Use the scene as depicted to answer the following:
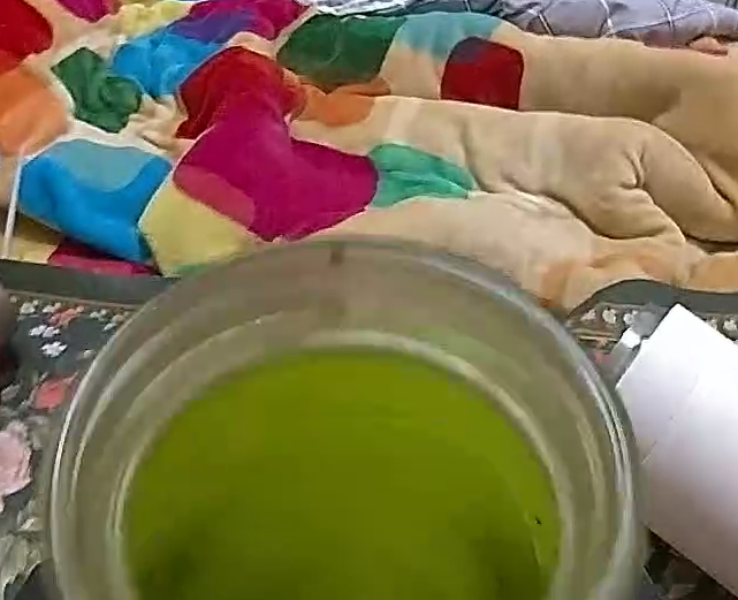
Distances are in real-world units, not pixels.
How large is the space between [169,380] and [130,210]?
490 millimetres

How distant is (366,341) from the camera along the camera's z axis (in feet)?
0.280

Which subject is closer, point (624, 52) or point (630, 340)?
point (630, 340)

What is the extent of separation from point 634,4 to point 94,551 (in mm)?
813

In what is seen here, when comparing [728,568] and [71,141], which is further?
[71,141]

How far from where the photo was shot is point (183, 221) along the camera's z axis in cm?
51.5

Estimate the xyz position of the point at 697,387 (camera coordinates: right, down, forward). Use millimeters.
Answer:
(125, 33, 247)

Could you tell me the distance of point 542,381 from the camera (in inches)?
3.29

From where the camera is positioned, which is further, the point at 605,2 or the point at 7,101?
the point at 605,2

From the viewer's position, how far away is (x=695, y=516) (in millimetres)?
246

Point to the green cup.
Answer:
(343, 572)

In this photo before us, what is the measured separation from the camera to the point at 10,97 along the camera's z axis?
56.8 centimetres

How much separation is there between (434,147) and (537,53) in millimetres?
175

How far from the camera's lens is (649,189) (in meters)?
0.593

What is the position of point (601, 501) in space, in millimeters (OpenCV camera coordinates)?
(27, 23, 75)

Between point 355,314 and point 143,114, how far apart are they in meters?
0.662

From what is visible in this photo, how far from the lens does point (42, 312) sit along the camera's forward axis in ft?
1.168

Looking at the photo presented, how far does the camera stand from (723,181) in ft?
1.967
